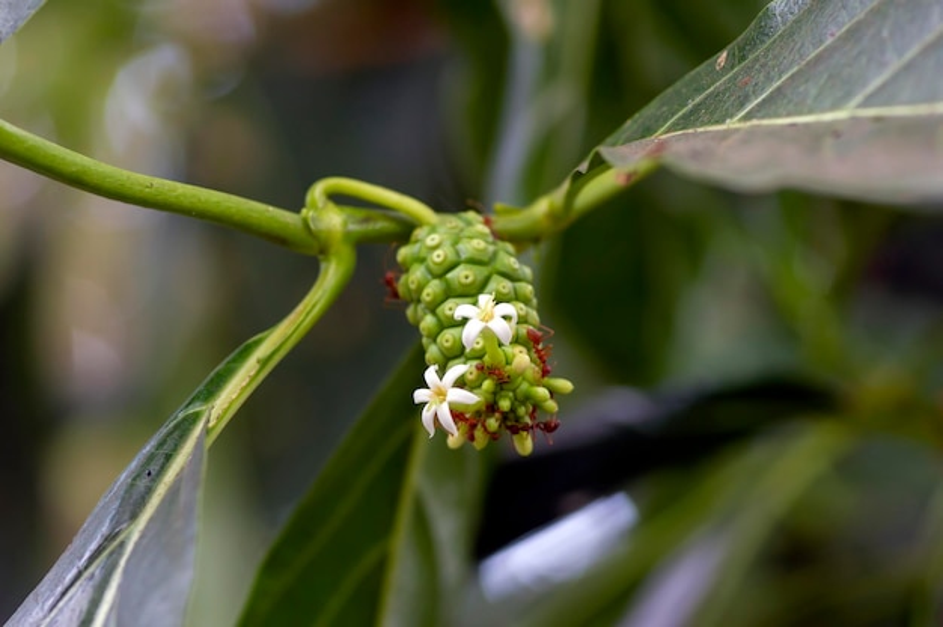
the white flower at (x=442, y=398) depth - 0.25m
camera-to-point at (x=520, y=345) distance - 0.26m
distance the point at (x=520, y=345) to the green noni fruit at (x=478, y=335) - 0.01m
